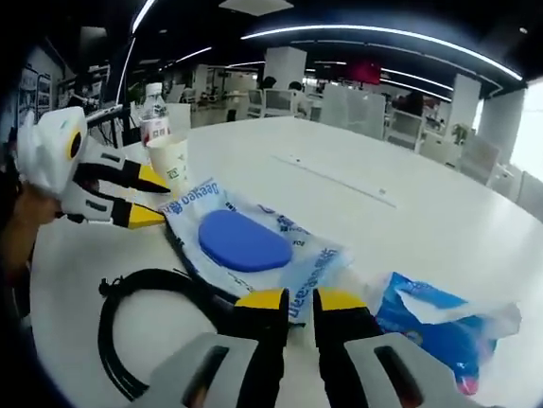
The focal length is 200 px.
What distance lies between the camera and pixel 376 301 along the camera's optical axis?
0.516ft

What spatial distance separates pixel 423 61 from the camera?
2764mm

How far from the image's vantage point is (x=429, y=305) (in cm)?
9.0

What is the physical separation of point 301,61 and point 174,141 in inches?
194.87

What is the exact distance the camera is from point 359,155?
0.530 meters

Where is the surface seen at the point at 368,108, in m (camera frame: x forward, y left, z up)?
(1.165, -0.654, 0.666)

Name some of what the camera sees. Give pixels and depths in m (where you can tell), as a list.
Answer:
- white table (402, 177): 0.422 m
- crumpled blue plastic packet (440, 324)
- paper cup (170, 163): 0.265 m
- coiled black cable (142, 319)
- water bottle (153, 112)

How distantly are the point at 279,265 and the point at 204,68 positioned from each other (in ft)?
19.045

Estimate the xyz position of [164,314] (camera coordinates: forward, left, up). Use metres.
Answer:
(0.140, 0.098, -0.096)

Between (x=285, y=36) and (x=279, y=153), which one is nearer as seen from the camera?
(x=279, y=153)

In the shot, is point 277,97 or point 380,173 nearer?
point 380,173

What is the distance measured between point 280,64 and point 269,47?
59.5 centimetres

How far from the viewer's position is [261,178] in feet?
1.198

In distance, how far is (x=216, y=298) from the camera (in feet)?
0.482

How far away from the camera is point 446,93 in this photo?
3.121 meters

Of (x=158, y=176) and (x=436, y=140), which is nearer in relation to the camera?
(x=158, y=176)

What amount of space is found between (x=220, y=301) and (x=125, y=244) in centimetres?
15.7

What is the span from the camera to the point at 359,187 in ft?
1.163
